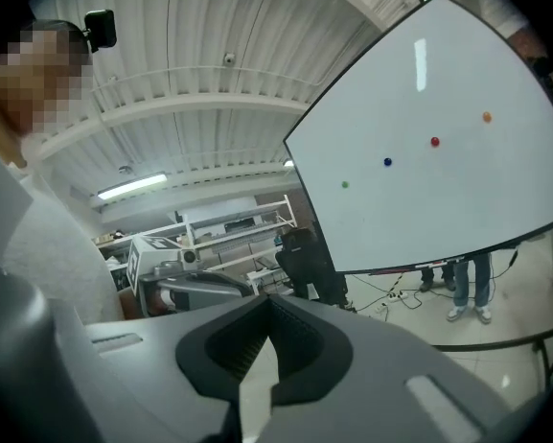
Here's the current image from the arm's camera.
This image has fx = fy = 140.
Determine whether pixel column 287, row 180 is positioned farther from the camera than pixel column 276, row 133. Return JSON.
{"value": true}
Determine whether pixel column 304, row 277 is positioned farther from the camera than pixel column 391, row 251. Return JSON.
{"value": true}
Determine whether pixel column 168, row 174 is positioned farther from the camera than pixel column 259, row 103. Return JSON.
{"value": true}
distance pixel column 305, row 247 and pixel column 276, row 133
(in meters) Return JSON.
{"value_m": 2.14}
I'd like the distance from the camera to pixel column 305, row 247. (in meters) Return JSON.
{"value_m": 1.26}
